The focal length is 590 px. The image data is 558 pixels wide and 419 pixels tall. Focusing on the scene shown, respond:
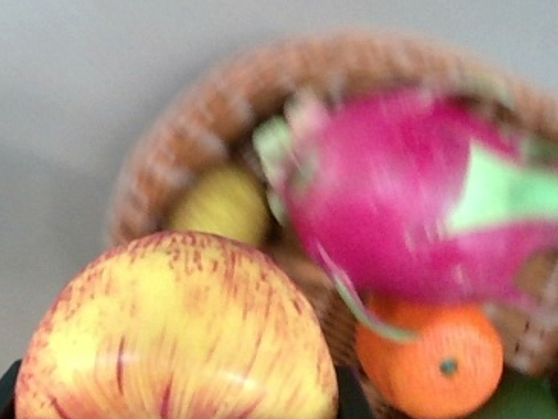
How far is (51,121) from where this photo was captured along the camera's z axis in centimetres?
34.3

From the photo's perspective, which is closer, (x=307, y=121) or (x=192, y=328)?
(x=192, y=328)

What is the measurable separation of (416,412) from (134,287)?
227 millimetres

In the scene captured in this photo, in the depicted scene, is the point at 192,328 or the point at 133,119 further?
the point at 133,119

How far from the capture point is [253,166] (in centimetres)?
30.2

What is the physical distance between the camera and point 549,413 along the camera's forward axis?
12.79 inches

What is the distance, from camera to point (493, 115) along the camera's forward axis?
292 millimetres

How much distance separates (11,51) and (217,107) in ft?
0.485

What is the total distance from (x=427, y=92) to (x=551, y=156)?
71mm

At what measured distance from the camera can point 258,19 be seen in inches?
13.37

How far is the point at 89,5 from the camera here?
0.335 metres

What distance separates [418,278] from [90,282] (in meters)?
0.167

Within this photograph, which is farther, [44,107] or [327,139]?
[44,107]

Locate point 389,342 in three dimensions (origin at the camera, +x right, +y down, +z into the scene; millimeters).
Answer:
(53, 64, 295)

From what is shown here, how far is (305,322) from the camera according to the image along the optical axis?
0.128m

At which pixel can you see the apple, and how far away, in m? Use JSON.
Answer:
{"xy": [174, 384], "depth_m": 0.109}

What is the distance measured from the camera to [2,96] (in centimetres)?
34.0

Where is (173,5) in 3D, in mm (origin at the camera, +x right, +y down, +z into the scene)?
(-62, -120, 337)
